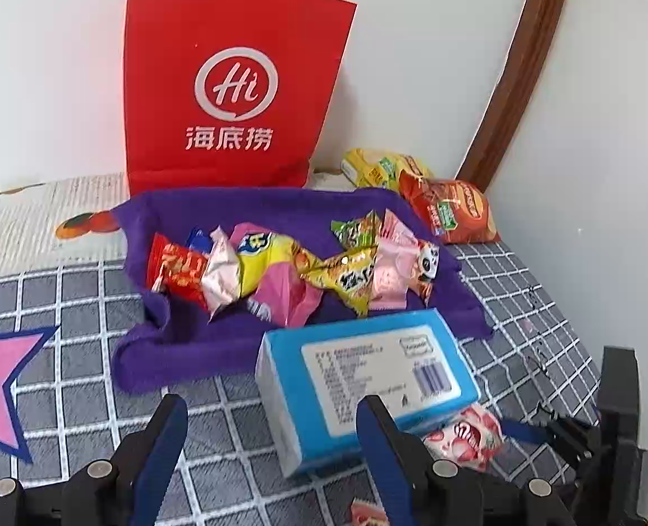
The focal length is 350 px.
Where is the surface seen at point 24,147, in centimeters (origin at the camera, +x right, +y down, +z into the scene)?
(-37.9, -17.6, 30.9)

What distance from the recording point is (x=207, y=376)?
23.4cm

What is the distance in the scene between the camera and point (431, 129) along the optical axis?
0.632m

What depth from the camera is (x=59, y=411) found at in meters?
0.175

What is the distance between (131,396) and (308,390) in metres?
0.131

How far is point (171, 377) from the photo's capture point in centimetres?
21.9

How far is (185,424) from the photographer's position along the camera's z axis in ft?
0.320

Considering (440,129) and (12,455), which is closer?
(12,455)

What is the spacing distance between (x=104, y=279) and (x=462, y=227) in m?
0.465

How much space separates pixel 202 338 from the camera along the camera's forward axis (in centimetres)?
25.7

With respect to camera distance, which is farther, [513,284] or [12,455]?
[513,284]

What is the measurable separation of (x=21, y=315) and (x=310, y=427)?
10.39 inches

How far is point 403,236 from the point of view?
36.2 cm

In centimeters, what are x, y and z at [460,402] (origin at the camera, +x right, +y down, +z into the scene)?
(10.5, 9.9, 22.8)

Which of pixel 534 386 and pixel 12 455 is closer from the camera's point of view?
pixel 12 455

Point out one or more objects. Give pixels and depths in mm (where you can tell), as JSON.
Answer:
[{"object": "blue tissue pack", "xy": [362, 383], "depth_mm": 211}, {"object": "yellow bag", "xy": [382, 167], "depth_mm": 502}, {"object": "purple cloth tray", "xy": [188, 342]}, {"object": "strawberry candy packet", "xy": [465, 437], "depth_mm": 249}, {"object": "orange chip bag", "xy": [452, 210], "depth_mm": 484}, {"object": "red paper bag", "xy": [233, 91], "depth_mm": 314}]

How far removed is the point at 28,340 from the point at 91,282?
0.266 feet

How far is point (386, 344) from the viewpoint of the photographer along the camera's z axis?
0.240m
